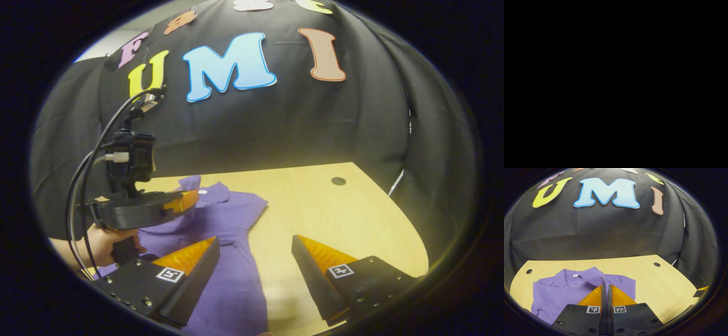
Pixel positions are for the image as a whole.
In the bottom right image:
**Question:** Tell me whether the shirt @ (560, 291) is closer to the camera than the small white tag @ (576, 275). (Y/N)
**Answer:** Y

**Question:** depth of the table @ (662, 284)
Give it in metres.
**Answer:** 0.318 metres

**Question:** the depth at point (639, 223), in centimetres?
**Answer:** 46.8 centimetres

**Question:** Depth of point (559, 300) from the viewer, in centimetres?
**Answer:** 15.0 centimetres

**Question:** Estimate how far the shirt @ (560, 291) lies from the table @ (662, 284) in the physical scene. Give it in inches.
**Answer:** 19.5 inches

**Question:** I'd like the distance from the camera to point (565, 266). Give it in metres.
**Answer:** 0.382 metres

